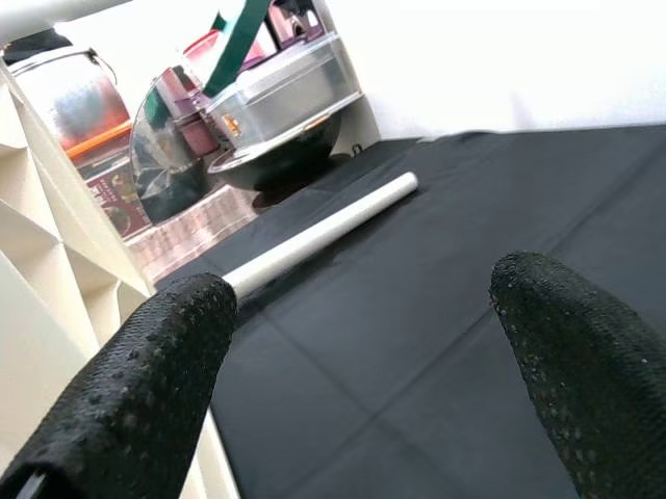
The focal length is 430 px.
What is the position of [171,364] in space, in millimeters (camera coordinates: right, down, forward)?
(-26, 19, 68)

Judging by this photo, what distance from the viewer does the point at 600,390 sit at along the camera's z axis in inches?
2.59

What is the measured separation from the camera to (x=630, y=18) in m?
0.444

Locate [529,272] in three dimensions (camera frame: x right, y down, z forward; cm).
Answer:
(4.0, 0.6, 8.8)

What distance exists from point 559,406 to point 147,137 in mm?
1325

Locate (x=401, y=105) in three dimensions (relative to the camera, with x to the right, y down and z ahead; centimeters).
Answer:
(12.9, -28.1, 85.4)

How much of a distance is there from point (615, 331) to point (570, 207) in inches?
15.79

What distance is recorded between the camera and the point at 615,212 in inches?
14.98

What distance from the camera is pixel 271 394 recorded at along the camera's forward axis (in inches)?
14.70

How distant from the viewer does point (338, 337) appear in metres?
0.401

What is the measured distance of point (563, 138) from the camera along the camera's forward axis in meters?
0.553

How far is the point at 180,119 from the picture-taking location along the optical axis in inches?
51.11

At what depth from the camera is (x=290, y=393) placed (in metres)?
0.363

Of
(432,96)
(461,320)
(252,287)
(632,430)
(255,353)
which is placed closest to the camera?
(632,430)

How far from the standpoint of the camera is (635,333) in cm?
6.5

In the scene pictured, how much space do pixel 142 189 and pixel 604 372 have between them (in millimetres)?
1289

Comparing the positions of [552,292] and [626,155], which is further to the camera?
[626,155]

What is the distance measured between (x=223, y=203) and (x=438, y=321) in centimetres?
102.1

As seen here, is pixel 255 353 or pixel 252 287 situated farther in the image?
pixel 252 287

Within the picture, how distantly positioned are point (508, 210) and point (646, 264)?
0.163 m

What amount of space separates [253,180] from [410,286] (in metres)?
0.675

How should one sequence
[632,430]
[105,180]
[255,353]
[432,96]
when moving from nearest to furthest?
[632,430] < [255,353] < [432,96] < [105,180]

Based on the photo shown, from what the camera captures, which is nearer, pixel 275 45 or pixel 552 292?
pixel 552 292
